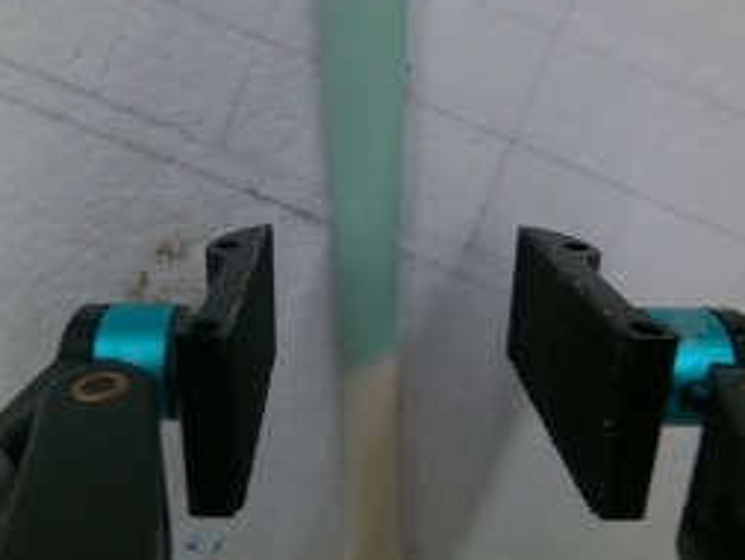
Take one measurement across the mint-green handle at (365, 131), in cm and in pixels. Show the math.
Real size: about 1.3 cm
Edges: (325, 131), (401, 131)
Size in pixels = 401 - 325 = 76 px
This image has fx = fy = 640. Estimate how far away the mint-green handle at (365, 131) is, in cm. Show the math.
Distance from the camera = focal length * real size / size in pixels = 640 * 1.3 / 76 = 10.9 cm
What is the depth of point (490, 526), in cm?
11.9
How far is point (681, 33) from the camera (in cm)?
10.7
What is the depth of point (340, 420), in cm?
11.7
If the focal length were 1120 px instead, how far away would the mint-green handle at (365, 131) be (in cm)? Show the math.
Distance from the camera = focal length * real size / size in pixels = 1120 * 1.3 / 76 = 19.2 cm
